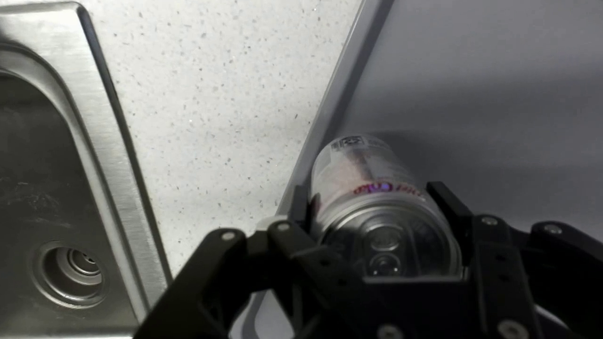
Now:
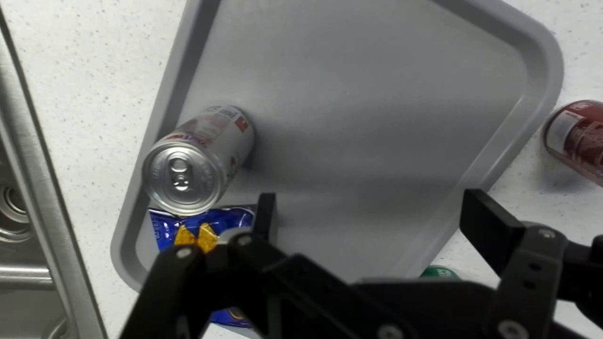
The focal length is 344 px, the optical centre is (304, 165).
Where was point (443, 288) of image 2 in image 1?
on the gripper
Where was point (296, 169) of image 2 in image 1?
hidden
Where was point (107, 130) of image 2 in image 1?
[228, 195]
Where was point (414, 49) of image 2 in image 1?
out of view
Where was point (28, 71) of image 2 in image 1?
[138, 136]
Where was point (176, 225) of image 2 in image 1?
hidden
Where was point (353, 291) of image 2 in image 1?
on the gripper
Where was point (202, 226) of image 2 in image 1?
hidden
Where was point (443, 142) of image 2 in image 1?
out of view
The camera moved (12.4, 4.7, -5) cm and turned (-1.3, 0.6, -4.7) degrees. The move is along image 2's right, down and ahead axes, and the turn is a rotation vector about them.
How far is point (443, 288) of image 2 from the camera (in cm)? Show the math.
Same point in image 1: it moves with the camera, so can't triangulate
Estimated depth ≈ 9.1 cm
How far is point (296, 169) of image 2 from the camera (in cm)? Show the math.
Same point in image 1: hidden, so can't triangulate
Estimated depth ≈ 33.5 cm
